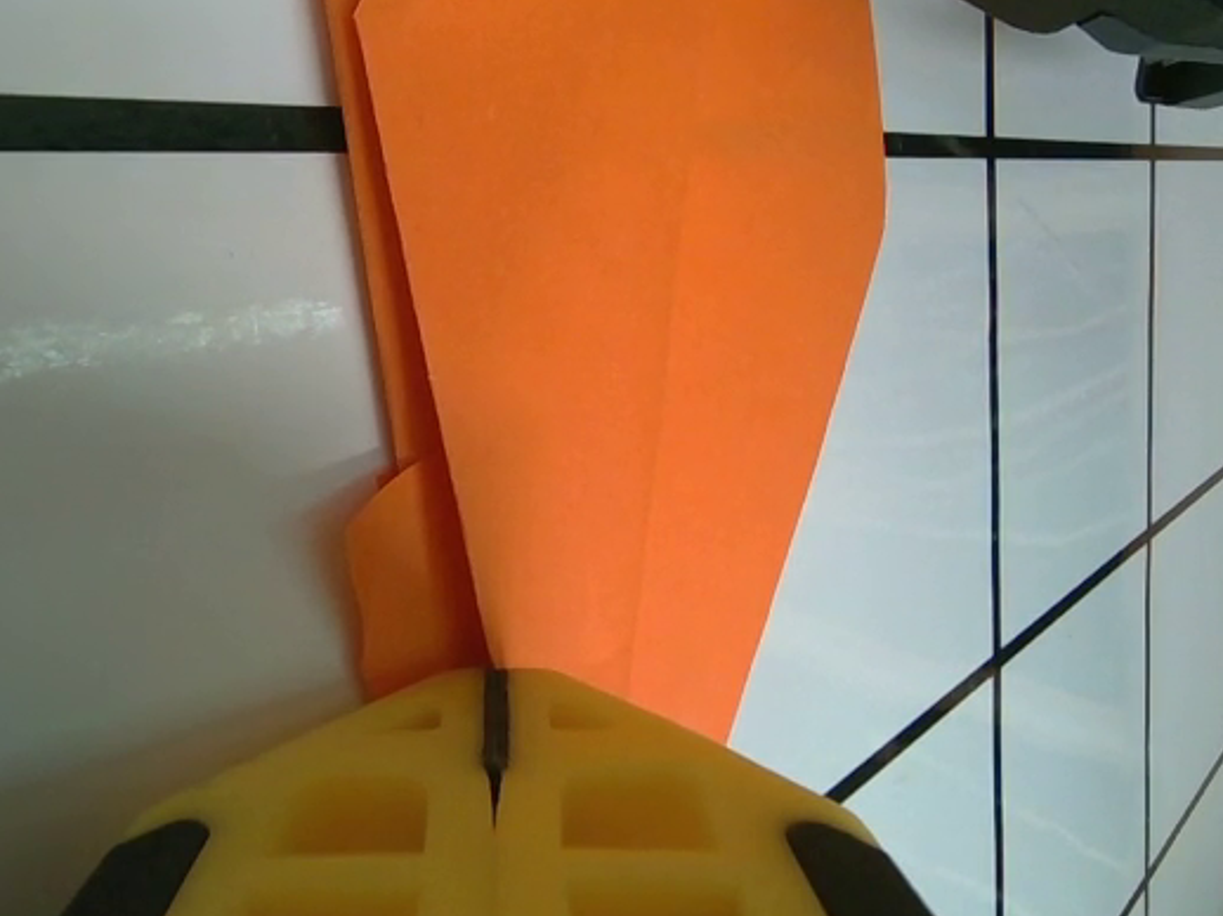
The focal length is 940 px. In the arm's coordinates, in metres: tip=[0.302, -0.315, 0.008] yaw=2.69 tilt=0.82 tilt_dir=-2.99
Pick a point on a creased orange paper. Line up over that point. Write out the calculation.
Creased orange paper: pixel (615, 69)
Going straight down, the gripper lands at: (472, 705)
Offset right in the image: about 0.018 m
Offset up in the image: about 0.068 m
Image right, in the arm's axes = (cos(yaw), sin(yaw)) = (cos(2.69), sin(2.69)) = (-0.900, 0.436)
Image up, in the arm's axes = (-sin(yaw), cos(yaw)) = (-0.436, -0.900)
Move = offset right * image right + offset up * image up = 0.018 * (-0.900, 0.436) + 0.068 * (-0.436, -0.900) = (-0.046, -0.053) m
New position = tip + move = (0.302, -0.315) + (-0.046, -0.053) = (0.256, -0.368) m
Length of the move = sqrt((-0.046)^2 + (-0.053)^2) = 0.070 m
Lined up before moving (within 0.02 m)? 0.070 >= 0.02, so no
